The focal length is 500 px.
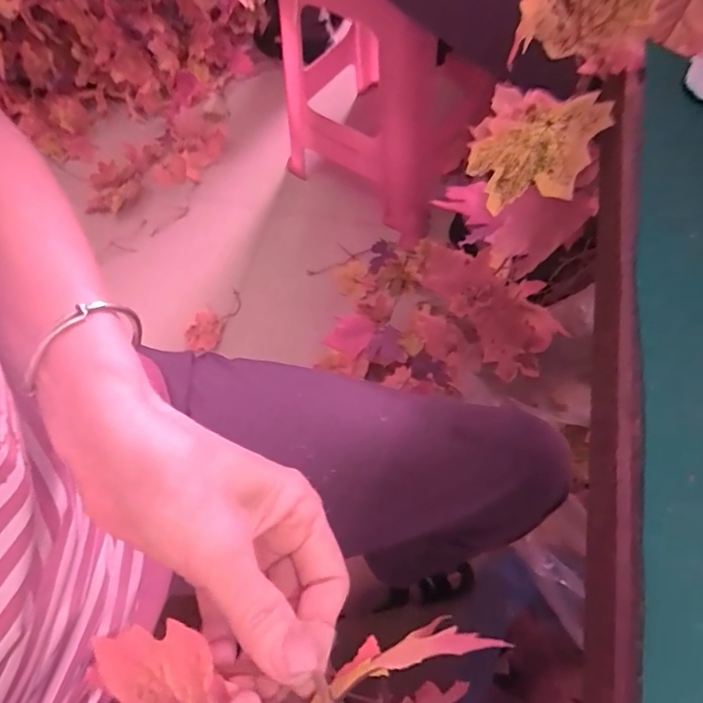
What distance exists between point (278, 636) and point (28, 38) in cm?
159.5

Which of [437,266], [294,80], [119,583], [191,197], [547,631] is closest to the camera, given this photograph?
[119,583]

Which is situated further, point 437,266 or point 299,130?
point 299,130

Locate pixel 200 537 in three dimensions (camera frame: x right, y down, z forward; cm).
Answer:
(-5.9, 7.2, 19.5)

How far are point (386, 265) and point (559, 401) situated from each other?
47.6cm

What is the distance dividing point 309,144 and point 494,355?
2.361ft

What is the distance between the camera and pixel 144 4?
1.183m

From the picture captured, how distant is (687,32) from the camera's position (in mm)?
298

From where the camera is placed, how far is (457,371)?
781mm

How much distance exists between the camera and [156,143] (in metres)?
1.273

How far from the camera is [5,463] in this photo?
7.93 inches

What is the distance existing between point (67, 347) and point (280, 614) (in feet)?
0.483

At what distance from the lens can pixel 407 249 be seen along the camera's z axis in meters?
1.126

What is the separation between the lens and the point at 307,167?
3.880ft

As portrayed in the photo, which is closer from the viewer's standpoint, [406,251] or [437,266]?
[437,266]

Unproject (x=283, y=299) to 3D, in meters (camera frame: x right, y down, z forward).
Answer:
(-0.147, -0.113, 1.084)

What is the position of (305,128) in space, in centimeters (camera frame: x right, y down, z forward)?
(-10.2, -49.2, 110.7)

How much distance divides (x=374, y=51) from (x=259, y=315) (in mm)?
695

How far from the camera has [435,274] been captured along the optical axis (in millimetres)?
581

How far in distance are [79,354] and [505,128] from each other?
31.7cm

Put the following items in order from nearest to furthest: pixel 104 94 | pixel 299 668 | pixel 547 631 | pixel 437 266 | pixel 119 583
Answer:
1. pixel 299 668
2. pixel 119 583
3. pixel 437 266
4. pixel 547 631
5. pixel 104 94

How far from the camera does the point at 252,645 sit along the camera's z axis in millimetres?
190

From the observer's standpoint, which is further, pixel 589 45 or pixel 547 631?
pixel 547 631
